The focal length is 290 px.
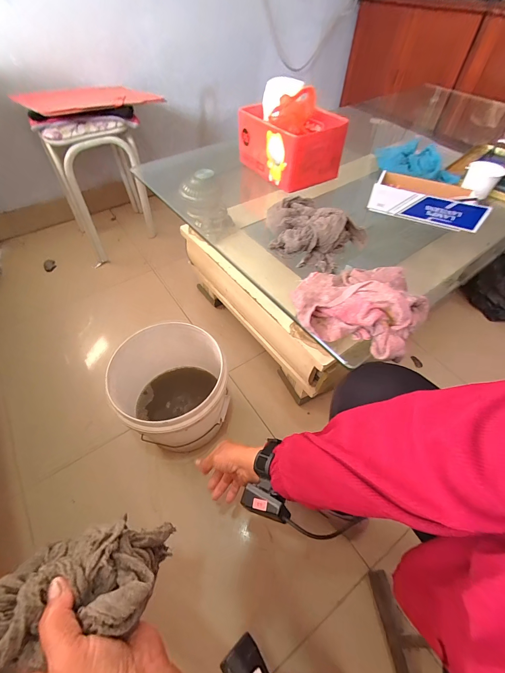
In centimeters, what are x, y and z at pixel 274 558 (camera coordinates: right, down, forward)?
(4.8, 49.7, 65.3)

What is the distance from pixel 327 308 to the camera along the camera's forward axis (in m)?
0.454

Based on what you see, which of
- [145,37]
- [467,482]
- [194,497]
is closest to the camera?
[467,482]

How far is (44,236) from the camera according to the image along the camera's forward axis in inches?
49.69

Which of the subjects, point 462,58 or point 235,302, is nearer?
point 235,302

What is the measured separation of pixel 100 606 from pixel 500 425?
335mm

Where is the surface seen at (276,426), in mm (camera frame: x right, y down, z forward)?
(69, 260, 839)

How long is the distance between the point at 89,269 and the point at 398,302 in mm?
1195

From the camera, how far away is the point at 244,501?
425 millimetres

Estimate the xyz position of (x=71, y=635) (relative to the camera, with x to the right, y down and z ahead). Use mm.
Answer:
(-133, 220, 214)

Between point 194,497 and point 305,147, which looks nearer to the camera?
point 305,147

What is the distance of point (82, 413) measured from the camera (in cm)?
82.9

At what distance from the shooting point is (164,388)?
79.3cm

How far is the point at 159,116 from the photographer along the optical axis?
1.169 metres

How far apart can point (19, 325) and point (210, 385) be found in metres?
0.794

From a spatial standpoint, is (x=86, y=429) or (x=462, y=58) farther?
(x=462, y=58)

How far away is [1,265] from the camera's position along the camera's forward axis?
46.38 inches

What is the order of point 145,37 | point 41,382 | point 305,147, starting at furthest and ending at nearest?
point 145,37 → point 41,382 → point 305,147

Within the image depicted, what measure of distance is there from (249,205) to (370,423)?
858 mm

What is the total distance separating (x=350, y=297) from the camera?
450mm

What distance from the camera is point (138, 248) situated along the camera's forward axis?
1.248 m

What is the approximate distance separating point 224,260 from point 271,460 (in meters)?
0.599

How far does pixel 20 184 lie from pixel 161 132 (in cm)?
60.5
